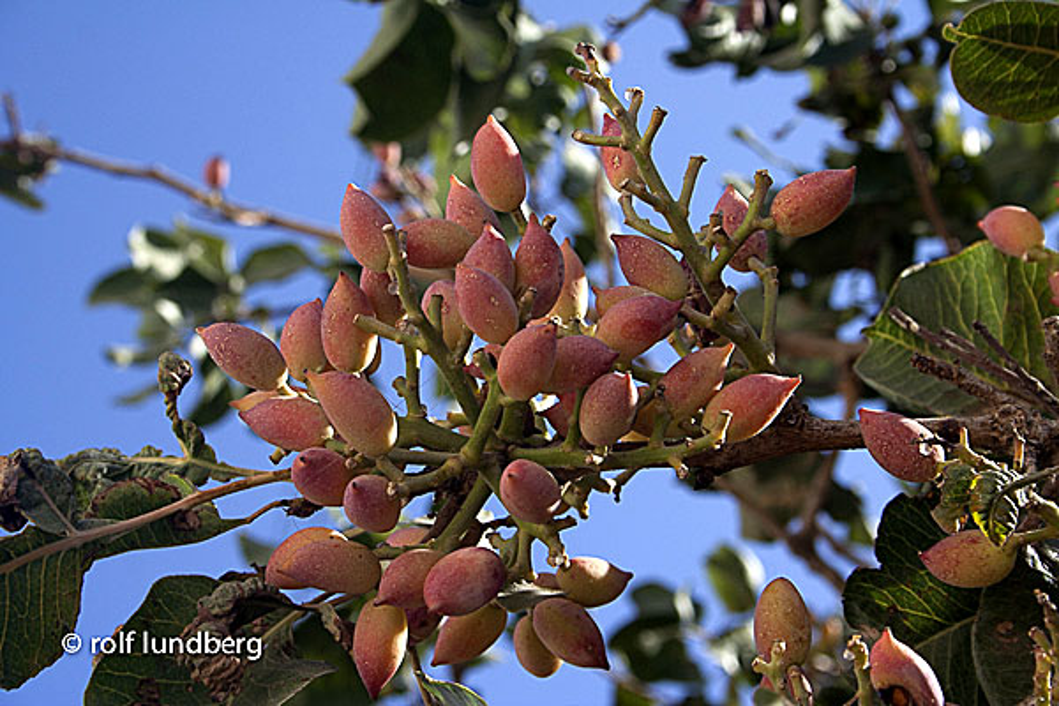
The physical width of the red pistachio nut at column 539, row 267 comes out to 11 mm.
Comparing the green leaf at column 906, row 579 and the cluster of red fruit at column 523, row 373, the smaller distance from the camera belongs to the cluster of red fruit.
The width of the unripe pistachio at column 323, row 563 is 14 mm.
